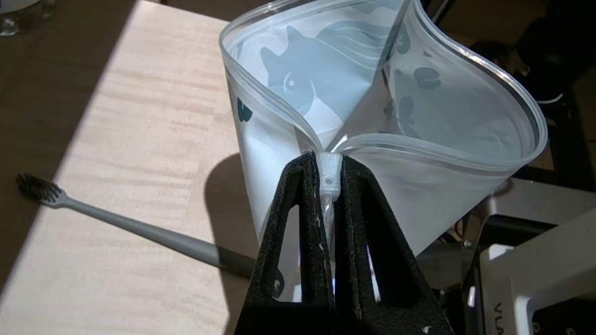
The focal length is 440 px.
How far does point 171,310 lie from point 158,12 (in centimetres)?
22.4

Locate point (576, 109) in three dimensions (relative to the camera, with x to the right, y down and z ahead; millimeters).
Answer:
(370, -77, 596)

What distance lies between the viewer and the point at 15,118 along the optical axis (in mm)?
271

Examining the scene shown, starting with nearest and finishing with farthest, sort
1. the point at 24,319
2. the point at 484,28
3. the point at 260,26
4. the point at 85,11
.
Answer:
the point at 260,26, the point at 24,319, the point at 85,11, the point at 484,28

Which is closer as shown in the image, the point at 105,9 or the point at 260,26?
the point at 260,26

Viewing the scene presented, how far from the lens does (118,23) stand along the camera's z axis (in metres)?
0.324

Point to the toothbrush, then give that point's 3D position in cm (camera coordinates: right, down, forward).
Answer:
[124, 225], at (-9.9, 3.3, 24.9)

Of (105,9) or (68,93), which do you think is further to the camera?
(105,9)

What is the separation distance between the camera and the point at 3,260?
0.229 metres

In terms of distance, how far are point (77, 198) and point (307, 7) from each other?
0.577ft

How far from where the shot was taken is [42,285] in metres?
0.228

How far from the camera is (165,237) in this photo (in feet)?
0.815

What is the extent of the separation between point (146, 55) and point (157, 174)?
9.7 cm

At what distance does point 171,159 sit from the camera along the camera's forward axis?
0.280 meters

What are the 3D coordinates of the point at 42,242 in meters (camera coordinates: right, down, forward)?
(-0.140, 0.041, 0.238)

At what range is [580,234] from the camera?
0.345 m

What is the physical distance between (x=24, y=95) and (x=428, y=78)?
25.1 cm

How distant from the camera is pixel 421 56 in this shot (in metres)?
0.168
